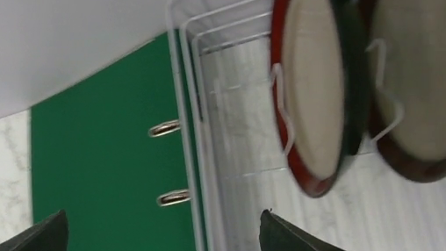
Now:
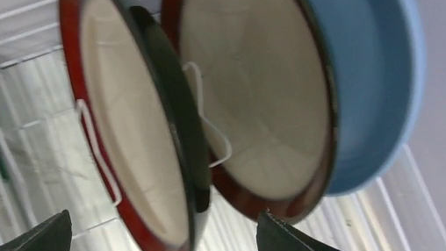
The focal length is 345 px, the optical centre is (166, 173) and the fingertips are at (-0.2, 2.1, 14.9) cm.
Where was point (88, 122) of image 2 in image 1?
[279, 82]
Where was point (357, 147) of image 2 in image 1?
out of view
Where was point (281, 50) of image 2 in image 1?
out of view
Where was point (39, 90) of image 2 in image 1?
[243, 66]
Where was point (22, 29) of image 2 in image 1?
[243, 17]
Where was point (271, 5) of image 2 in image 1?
out of view
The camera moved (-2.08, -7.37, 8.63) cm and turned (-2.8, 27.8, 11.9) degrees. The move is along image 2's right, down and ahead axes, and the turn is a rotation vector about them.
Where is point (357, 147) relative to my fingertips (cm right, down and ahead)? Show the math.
Match in image 1: out of view, so can't triangulate
Depth ≈ 21.4 cm
Right of the camera ≈ 12.0 cm
Down from the camera ≈ -1.6 cm
Offset = (right, down, depth) - fingertips = (12.0, -1.6, 21.4) - (-0.2, 2.1, 14.9) = (12.2, -3.7, 6.5) cm
If I closed now, would that point be between the fingertips? no
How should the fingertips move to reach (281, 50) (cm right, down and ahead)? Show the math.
Match in image 1: out of view, so can't triangulate
Depth ≈ 19.0 cm
Right of the camera = (x - centre x) * depth / focal length = (281 - 166) * 19.0 / 345 = 6.3 cm
Down from the camera = (y - centre y) * depth / focal length = (50 - 173) * 19.0 / 345 = -6.8 cm
Offset = (right, down, depth) - fingertips = (6.3, -6.8, 19.0) - (-0.2, 2.1, 14.9) = (6.5, -8.9, 4.1) cm
If I closed now, would that point be between the fingertips? no
